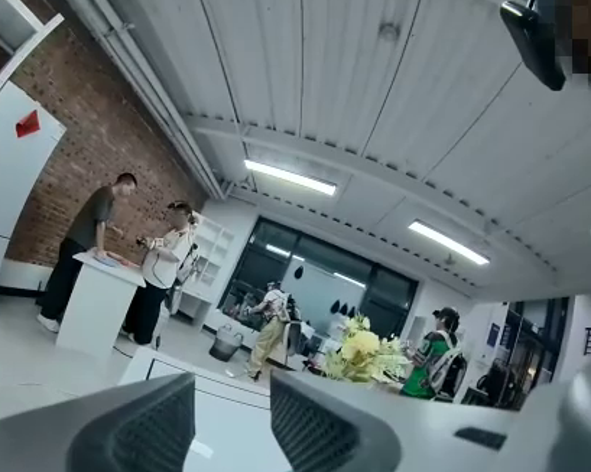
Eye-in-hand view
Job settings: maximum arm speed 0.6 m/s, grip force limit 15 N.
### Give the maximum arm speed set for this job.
0.6 m/s

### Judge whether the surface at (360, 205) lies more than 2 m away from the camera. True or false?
True.

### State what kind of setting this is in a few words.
An indoor workspace or office

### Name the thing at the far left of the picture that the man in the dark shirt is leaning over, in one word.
Table

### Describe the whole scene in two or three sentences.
Several people are standing in a bright indoor room with a brick wall on the left, a pale ribbed ceiling and long ceiling lights. Two of them are at a white table on the left, while others stand further back near a dark window and some yellow flowers. Dark gripper jaws show at the bottom of the view.

